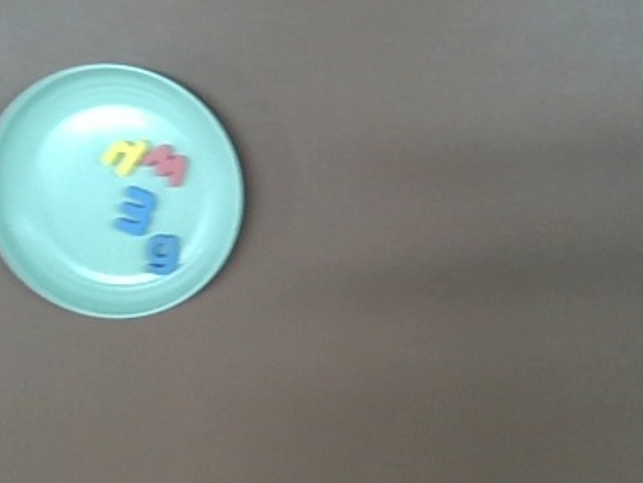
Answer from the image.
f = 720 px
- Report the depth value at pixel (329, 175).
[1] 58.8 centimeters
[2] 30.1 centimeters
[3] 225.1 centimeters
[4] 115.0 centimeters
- 1
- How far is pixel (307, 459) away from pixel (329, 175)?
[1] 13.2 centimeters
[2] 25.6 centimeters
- 2
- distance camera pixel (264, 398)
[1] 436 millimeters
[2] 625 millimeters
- 2
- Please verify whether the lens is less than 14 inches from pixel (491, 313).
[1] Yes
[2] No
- 2
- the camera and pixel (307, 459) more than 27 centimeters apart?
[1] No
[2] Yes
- 2
